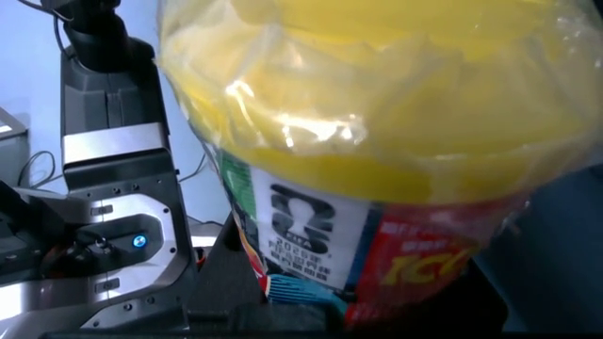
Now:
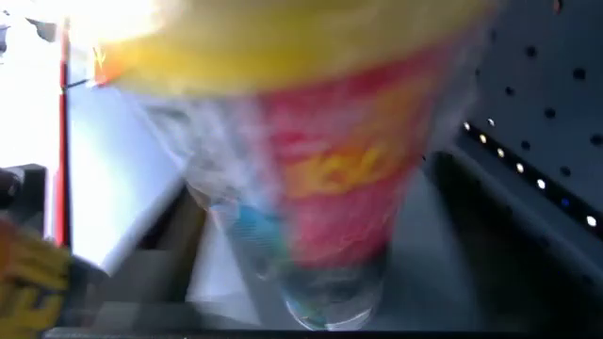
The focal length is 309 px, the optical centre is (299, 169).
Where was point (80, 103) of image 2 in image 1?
out of view
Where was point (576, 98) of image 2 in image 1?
out of view
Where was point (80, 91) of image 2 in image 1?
out of view
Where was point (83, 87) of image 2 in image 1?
out of view
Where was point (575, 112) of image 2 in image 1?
out of view
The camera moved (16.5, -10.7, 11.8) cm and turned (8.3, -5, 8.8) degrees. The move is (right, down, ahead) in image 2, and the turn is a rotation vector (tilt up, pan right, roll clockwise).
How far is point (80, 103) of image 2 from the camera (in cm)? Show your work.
Match in image 1: out of view, so can't triangulate
Depth ≈ 37.9 cm
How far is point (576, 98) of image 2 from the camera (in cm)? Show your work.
Match in image 1: out of view, so can't triangulate
Depth ≈ 15.9 cm
